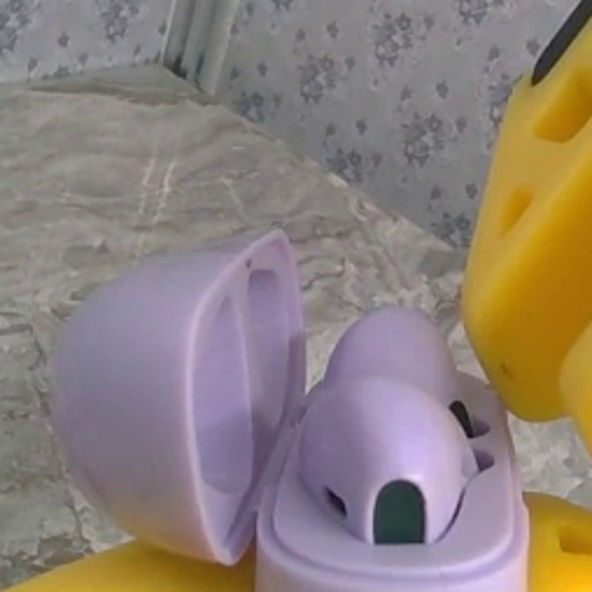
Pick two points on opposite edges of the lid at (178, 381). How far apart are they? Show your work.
Real size ≈ 2.3 cm
Edge pixels: (178, 255), (178, 551)
Size in pixels = 551 - 255 = 296 px
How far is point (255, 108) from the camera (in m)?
0.87
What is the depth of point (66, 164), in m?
0.61
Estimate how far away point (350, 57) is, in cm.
79.7
